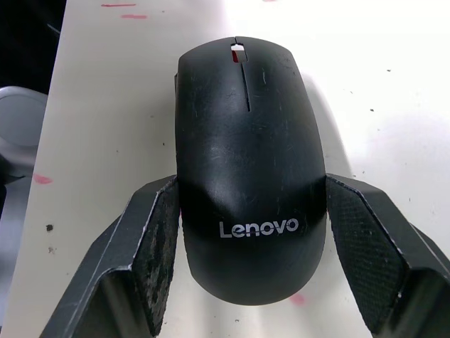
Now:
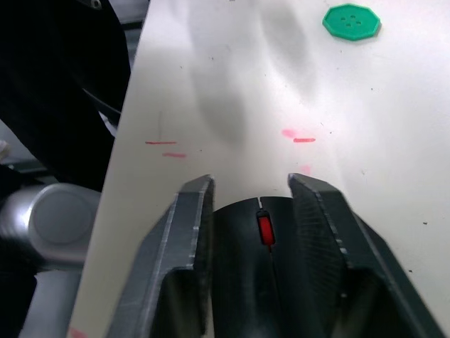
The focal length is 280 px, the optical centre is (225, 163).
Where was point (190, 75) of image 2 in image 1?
out of view
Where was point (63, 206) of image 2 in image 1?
[25, 111]
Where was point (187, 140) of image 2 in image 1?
[148, 2]
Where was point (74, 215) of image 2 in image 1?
[38, 120]
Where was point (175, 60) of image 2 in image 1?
out of view
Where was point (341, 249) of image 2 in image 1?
on the gripper
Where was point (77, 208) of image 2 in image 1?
[42, 114]
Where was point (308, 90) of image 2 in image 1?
out of view
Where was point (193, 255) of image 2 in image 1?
on the gripper
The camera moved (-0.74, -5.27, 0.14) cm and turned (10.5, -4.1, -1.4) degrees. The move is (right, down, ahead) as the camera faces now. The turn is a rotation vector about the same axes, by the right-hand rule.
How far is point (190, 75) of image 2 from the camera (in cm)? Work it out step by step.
Match in image 1: out of view, so can't triangulate
Depth: about 22.2 cm
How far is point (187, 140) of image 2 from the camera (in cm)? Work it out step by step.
Match in image 1: (148, 2)
Lens distortion: small
Corrected for the turn = (148, 2) rotated by (-10.5, 4.1, 1.4) degrees = (177, 65)
Parallax in y = 65 - 140 = -75 px
Pixels from centre = 65 - 163 = -98 px
Depth = (focal length * move down - pixels from centre * move ahead) / parallax = (280 * (-5.27) - (-98) * 0.14) / (-75) = (-1475.6 - (-13.72)) / (-75) = -1461.88 / (-75) = 19.5 cm
